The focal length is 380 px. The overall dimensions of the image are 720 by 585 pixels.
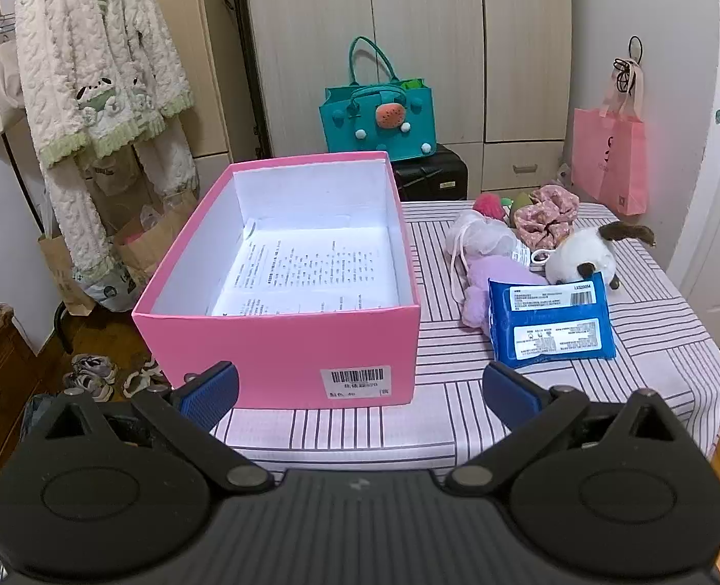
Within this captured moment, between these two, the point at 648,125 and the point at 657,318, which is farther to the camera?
the point at 648,125

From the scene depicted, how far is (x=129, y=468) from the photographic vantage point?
0.056 metres

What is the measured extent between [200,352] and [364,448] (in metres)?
0.142

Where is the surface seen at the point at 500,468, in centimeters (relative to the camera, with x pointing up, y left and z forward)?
(-3.3, -2.6, 6.3)

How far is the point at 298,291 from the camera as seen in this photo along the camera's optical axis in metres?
0.424

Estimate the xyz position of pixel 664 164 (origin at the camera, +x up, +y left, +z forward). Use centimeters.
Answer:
(31.8, -78.7, 71.2)

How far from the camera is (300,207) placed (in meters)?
0.495

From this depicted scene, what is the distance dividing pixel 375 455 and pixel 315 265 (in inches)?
9.85

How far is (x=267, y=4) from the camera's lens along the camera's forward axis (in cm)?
83.7

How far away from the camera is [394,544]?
0.046 meters

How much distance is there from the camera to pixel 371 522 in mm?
51

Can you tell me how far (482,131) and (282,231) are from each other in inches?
37.37

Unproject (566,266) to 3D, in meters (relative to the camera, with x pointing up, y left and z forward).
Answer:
(0.025, -0.212, 0.352)

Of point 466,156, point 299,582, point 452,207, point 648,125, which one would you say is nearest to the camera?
point 299,582

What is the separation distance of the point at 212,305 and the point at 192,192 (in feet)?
3.393

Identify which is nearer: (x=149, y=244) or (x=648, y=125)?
(x=648, y=125)

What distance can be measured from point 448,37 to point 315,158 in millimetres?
849

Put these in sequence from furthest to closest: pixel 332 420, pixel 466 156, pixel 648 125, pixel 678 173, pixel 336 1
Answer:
pixel 466 156 → pixel 336 1 → pixel 648 125 → pixel 678 173 → pixel 332 420

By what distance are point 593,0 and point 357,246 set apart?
120.8cm

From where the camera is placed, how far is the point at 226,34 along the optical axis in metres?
1.043

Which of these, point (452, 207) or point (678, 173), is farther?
point (678, 173)

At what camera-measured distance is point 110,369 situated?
1.130m

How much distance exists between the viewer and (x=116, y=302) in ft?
3.745
